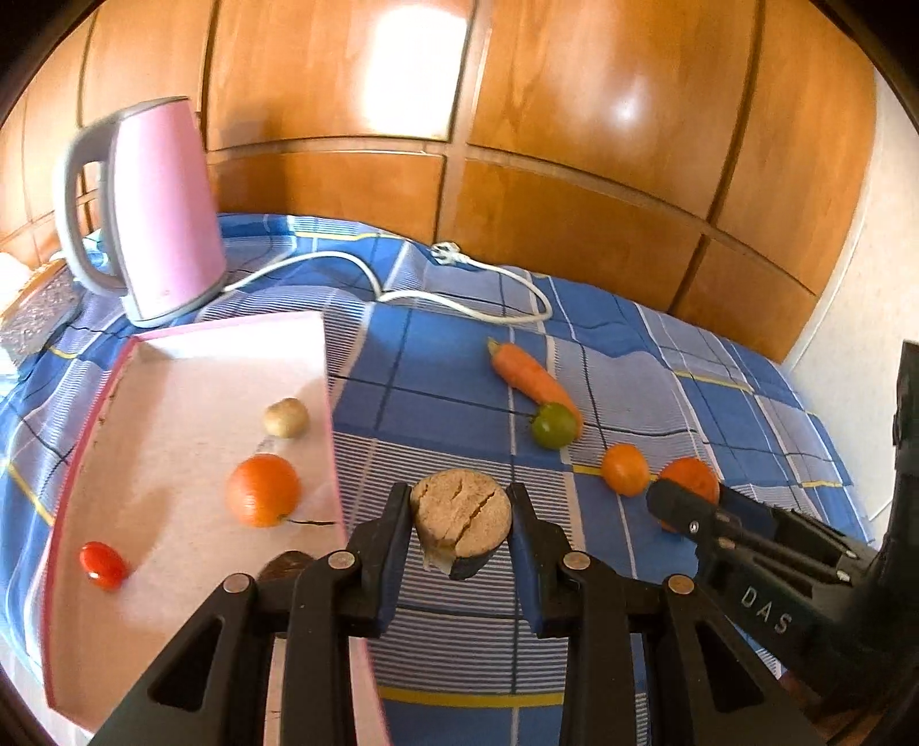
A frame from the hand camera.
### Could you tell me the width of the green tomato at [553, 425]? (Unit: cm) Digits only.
3

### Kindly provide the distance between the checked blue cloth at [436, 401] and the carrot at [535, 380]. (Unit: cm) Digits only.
8

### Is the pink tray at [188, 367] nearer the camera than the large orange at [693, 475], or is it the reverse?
large orange

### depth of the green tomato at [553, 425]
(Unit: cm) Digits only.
24

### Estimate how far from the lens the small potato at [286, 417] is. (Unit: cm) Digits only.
20

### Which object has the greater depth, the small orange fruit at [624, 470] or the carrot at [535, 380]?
carrot

